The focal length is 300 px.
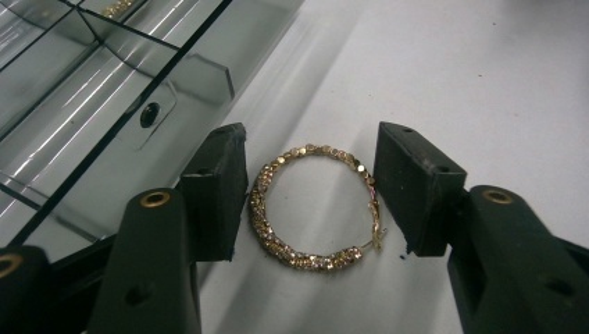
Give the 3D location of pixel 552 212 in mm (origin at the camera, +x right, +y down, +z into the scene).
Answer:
(89, 15, 103)

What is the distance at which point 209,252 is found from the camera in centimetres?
6.8

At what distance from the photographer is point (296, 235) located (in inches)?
3.84

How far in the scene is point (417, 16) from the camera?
0.14 m

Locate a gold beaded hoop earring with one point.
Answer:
(278, 244)

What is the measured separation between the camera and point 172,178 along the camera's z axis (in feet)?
0.34

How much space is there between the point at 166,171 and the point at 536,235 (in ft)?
0.33

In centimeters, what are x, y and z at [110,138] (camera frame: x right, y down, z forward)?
(-3.8, -0.6, 6.1)

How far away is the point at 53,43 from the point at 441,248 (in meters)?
0.16

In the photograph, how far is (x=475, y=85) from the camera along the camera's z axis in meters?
0.12

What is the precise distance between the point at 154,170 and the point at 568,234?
0.14 m

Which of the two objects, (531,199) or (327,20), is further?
(327,20)

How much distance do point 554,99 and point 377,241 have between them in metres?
0.10

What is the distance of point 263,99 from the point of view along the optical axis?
11.9 cm

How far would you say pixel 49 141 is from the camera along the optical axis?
109mm

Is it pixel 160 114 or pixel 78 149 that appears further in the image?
pixel 78 149

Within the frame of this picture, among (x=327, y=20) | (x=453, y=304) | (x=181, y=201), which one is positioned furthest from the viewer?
(x=327, y=20)

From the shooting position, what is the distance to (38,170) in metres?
0.10
